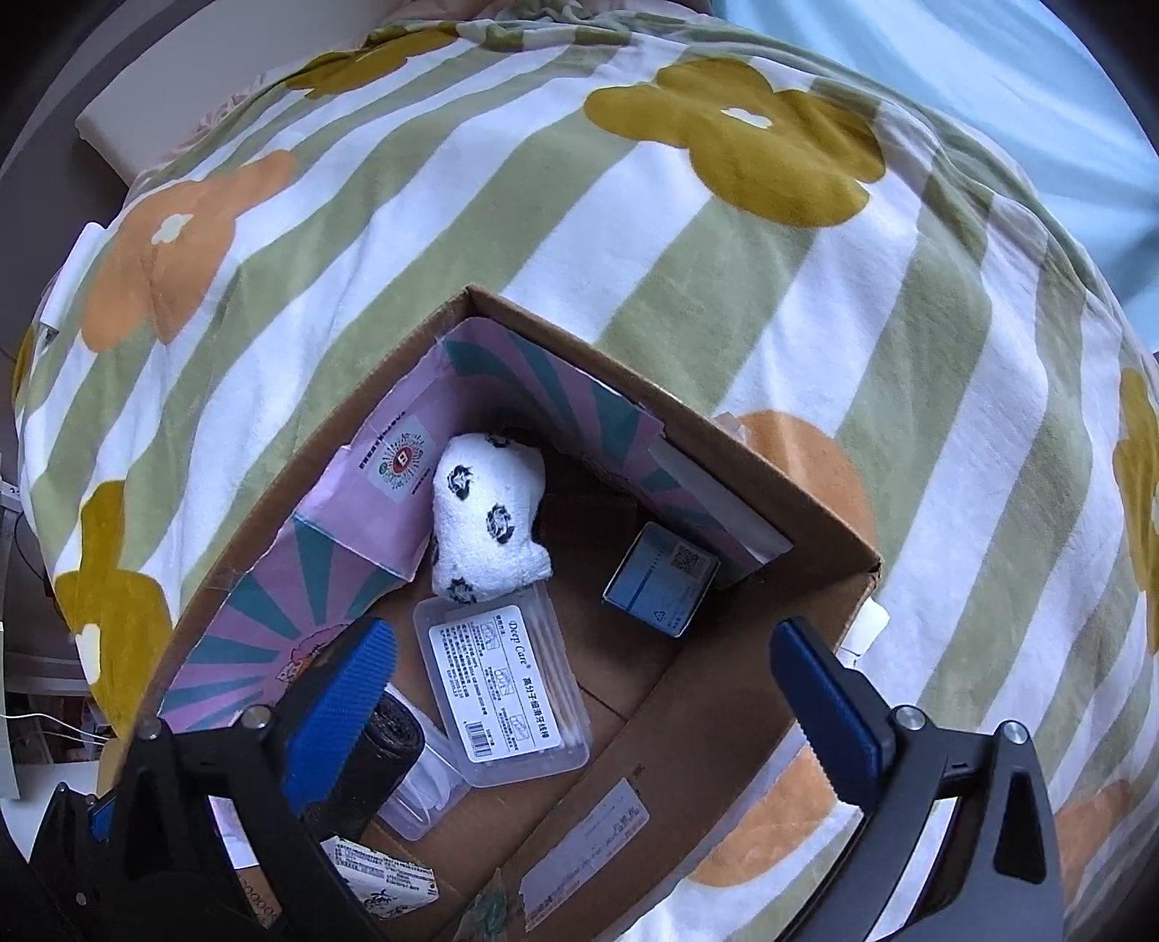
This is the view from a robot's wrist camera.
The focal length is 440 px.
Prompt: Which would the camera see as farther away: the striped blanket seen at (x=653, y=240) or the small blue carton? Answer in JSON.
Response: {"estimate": "striped blanket"}

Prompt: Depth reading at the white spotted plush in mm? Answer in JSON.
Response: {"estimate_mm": 154}

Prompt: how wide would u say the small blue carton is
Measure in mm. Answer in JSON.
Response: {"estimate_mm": 35}

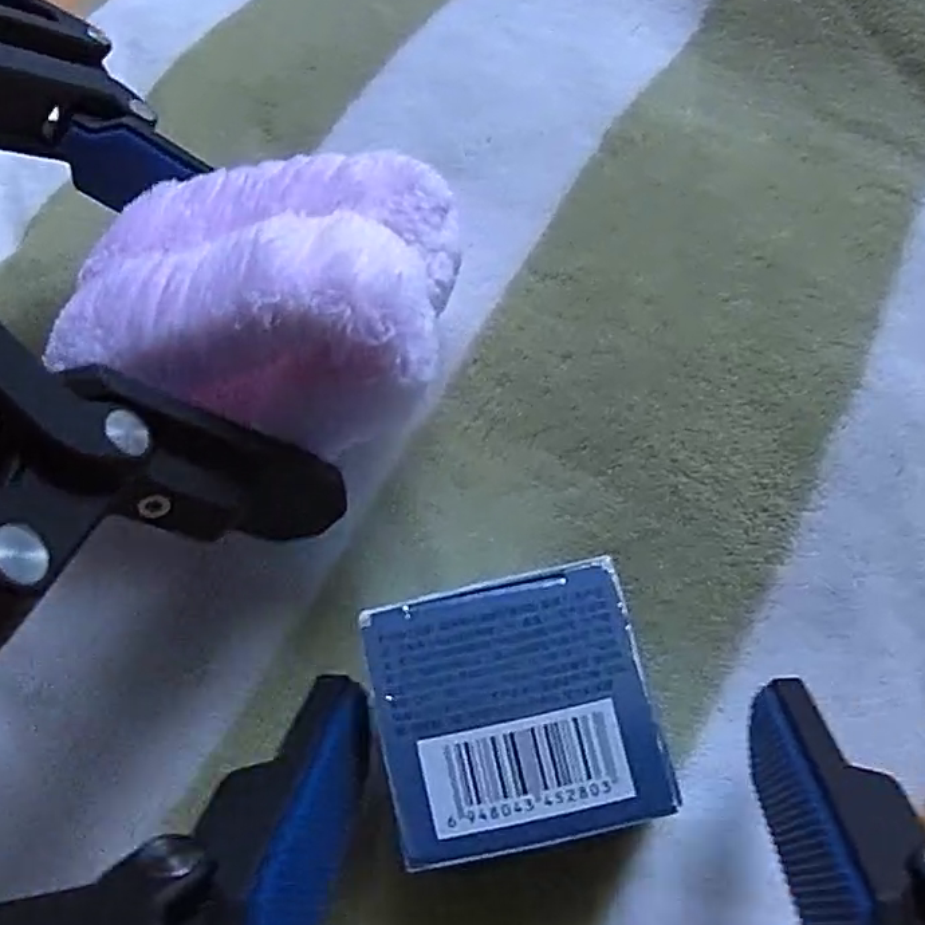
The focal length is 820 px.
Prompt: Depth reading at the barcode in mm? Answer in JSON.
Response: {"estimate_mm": 103}

